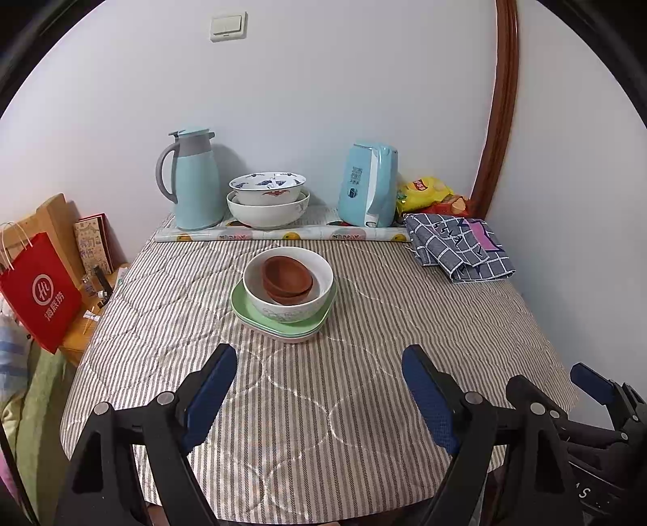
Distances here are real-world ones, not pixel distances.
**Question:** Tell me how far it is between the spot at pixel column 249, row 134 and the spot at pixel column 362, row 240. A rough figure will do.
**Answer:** roughly 40 centimetres

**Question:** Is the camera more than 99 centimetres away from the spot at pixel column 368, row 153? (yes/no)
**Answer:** no

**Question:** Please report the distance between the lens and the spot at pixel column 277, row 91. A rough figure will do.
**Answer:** roughly 48 centimetres

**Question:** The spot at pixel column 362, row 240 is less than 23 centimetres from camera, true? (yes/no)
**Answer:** no

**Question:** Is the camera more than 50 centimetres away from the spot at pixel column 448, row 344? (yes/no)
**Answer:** no

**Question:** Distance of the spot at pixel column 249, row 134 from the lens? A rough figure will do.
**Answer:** roughly 54 centimetres

